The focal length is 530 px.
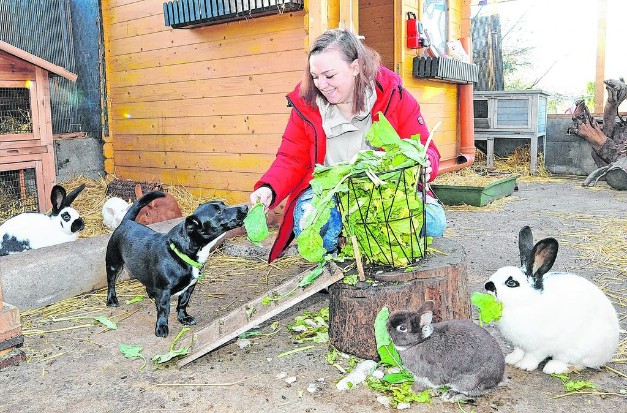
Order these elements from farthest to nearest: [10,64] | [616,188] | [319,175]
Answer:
1. [616,188]
2. [10,64]
3. [319,175]

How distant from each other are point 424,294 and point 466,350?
12.7 inches

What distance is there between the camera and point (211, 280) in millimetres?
3809

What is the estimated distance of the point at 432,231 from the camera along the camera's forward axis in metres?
2.84

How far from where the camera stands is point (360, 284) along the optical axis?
242 centimetres

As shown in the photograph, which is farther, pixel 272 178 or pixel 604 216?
pixel 604 216

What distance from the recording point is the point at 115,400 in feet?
7.29

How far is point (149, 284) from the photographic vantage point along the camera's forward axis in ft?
9.63

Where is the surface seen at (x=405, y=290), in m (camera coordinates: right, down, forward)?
(0.41, 0.37, 2.36)

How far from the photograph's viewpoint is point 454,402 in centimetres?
216

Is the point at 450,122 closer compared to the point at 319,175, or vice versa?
the point at 319,175

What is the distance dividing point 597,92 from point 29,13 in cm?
816

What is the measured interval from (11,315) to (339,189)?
1.75 m

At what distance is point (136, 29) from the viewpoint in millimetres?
6000

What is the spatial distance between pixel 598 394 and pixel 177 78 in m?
4.86

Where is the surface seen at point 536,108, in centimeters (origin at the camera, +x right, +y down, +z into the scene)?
(348, -153, 825)

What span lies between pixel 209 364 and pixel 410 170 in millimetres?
1317

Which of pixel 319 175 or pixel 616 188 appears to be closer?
pixel 319 175

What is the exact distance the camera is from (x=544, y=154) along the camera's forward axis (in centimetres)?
897

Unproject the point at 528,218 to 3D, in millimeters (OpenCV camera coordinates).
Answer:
(2289, 127, 5625)

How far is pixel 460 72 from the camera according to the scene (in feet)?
23.9

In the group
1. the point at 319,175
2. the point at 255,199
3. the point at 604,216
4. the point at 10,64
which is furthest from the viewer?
the point at 604,216

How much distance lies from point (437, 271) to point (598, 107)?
7445 mm
